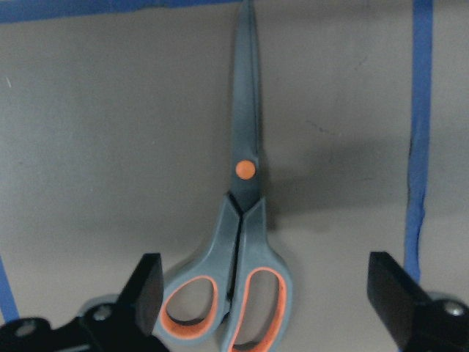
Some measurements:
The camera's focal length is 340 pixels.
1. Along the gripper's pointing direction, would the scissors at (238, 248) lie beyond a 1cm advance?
yes
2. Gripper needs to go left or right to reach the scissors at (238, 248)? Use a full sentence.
Measured against the claw, the scissors at (238, 248) lies left.
